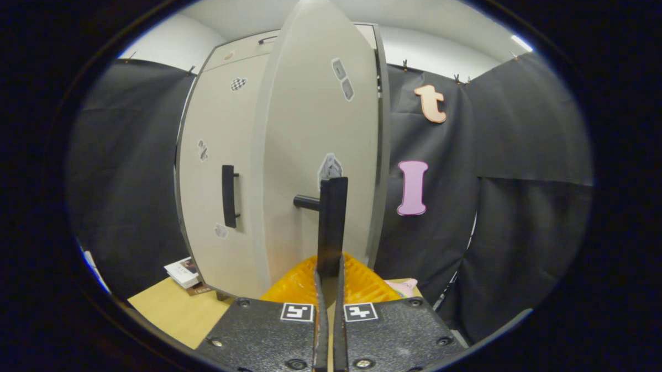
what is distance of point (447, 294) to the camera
I'd say 40.7 centimetres.
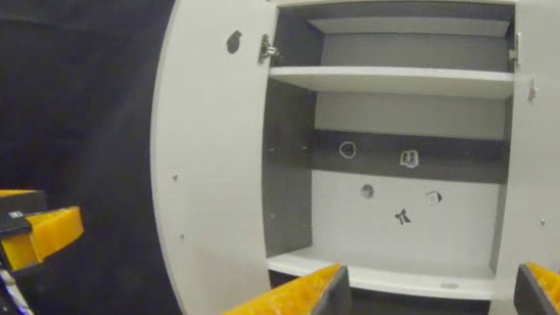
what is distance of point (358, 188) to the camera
I'd say 45.8 centimetres.
